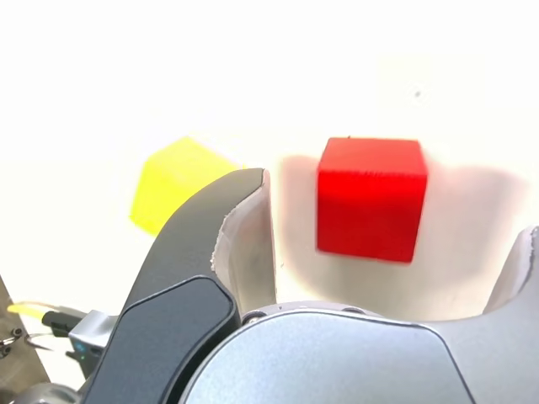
Which way would you flick the red cube at pixel (371,199), left or right from the camera's view, to shrink its gap to the yellow cube at pixel (173,190)? left
Which of the red cube at pixel (371,199) or the yellow cube at pixel (173,190) would a right-to-left scan of the image pass over first? the red cube
